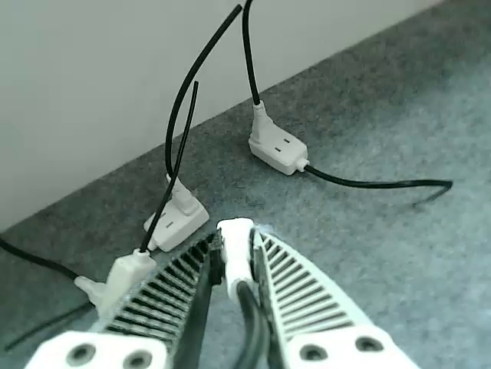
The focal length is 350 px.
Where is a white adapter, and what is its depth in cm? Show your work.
Location: (271, 144)
Endpoints: (252, 122), (300, 171)
Size in the image = √((300 − 252)² + (171 − 122)²) = 69 px
Real size ≈ 6.0 cm
Distance from the camera = focal length × real size ÷ size in the image = 350 × 6.0 ÷ 69 = 30.4 cm
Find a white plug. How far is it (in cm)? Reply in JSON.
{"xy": [132, 268], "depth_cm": 24.3}
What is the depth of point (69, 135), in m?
0.328
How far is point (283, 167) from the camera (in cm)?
29.9
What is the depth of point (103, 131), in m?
0.338
